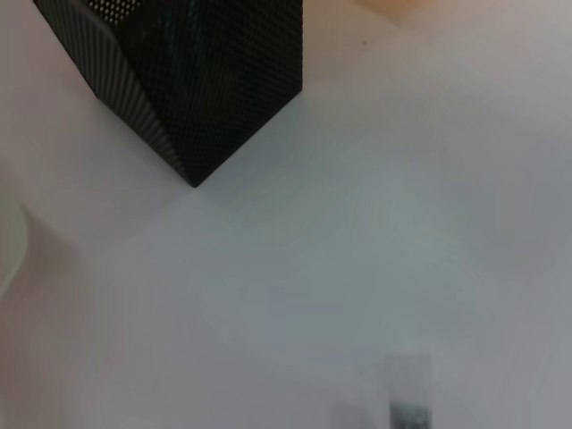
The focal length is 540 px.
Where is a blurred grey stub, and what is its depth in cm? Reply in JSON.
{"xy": [409, 398], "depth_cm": 20.8}
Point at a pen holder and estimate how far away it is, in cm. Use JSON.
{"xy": [206, 80], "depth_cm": 18.9}
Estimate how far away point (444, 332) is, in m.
0.216
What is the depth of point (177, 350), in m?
0.218
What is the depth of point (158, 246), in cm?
23.4
